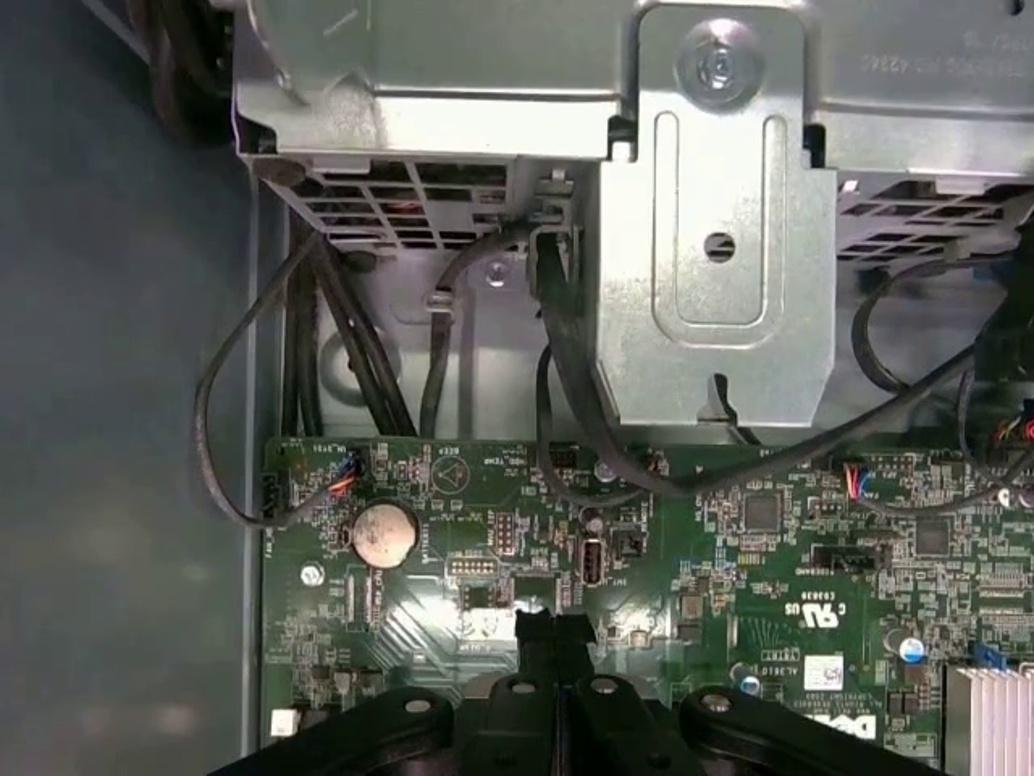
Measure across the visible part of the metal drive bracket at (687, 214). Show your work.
True size: about 4.8 cm
Edge pixels: (599, 213), (834, 216)
Size in pixels = sqrt((834 - 599)^2 + (216 - 213)^2) = 235 px
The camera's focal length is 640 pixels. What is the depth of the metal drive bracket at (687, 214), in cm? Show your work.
Distance = focal length * true size / size in pixels = 640 * 4.8 / 235 = 13.1 cm
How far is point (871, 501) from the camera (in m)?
0.213
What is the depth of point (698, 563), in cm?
21.2
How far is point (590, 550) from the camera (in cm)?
19.9
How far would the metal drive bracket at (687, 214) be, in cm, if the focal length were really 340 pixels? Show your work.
Distance = focal length * true size / size in pixels = 340 * 4.8 / 235 = 6.9 cm
